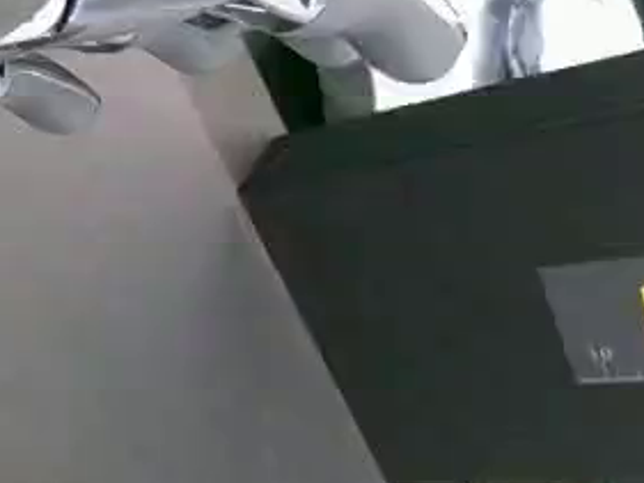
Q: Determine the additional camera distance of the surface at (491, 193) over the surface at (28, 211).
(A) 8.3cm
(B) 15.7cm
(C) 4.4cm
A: C
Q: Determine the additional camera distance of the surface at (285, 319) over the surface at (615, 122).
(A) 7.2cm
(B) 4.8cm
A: A
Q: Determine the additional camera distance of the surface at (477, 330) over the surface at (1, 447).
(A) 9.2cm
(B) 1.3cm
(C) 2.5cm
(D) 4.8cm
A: A
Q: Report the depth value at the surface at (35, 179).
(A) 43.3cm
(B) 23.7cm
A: B
